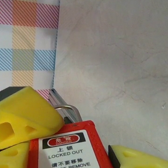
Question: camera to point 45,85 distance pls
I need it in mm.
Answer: ~794 mm.

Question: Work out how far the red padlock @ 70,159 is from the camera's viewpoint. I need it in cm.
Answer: ~8.4 cm.

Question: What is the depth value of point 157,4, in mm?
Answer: ~288 mm.

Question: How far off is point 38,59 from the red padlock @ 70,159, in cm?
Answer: ~69.7 cm.

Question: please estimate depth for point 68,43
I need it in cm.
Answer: ~60.2 cm.

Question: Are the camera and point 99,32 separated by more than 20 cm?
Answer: Yes.

